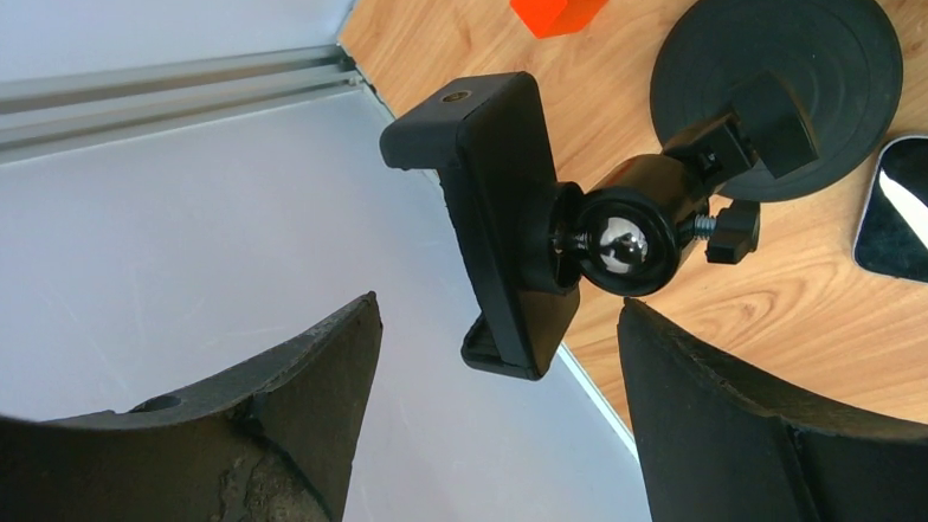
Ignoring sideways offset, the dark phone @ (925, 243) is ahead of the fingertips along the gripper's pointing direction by 3 inches.
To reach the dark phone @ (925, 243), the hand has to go right.
